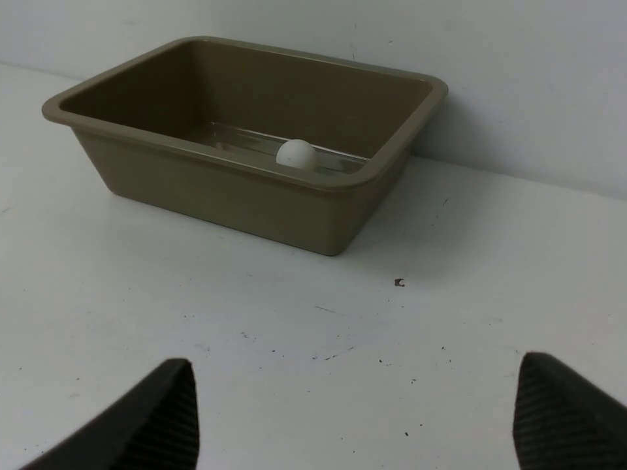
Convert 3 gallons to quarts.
12 quarts
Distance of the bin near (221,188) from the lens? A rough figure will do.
about 49 centimetres
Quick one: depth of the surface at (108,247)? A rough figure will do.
about 51 centimetres
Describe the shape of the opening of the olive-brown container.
The container's opening is rectangular with rounded corners.
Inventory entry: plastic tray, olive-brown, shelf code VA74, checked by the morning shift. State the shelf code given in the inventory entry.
The shelf code is VA74.
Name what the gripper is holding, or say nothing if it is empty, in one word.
Nothing
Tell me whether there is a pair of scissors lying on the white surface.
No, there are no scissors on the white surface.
